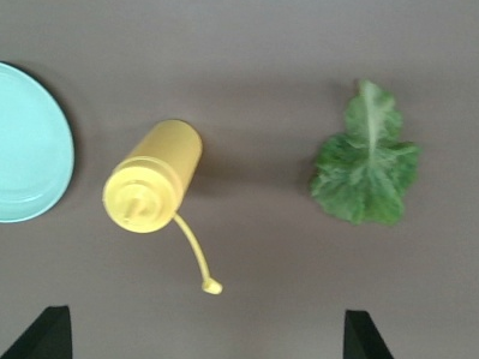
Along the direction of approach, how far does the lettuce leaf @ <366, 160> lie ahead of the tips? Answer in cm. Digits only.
35.5
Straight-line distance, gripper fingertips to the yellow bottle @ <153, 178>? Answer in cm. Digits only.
23.4
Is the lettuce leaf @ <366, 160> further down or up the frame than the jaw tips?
up
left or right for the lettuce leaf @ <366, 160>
right
